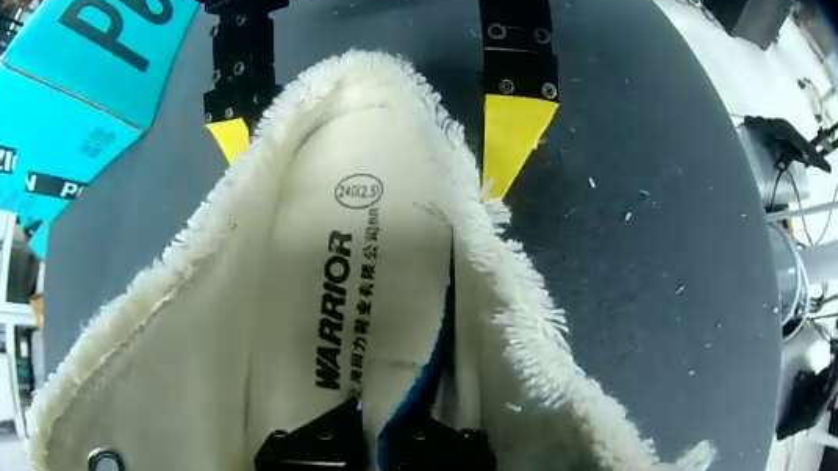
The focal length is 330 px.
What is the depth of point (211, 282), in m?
0.08
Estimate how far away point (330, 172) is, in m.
0.11
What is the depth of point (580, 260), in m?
0.10
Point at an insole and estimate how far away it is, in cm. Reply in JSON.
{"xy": [357, 252], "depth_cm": 10.5}
